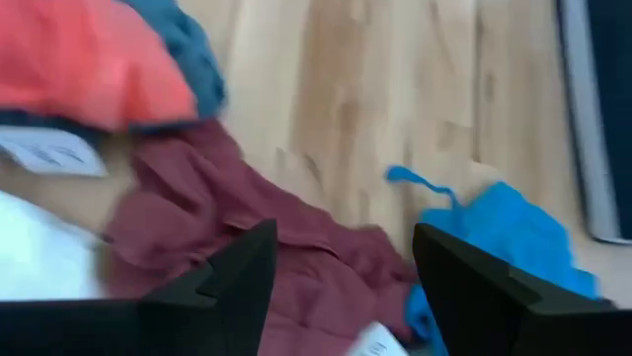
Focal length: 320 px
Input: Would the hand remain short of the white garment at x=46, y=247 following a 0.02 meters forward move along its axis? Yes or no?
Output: yes
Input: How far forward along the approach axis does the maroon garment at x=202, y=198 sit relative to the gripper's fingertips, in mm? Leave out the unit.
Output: 55
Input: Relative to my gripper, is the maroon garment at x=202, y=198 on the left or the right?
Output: left
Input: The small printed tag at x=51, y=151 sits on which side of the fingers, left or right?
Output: left
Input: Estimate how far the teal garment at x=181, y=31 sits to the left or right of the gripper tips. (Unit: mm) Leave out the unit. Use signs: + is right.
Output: -96
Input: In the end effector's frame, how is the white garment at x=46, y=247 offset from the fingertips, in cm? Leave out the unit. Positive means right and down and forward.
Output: [-14.9, 3.3, 4.3]
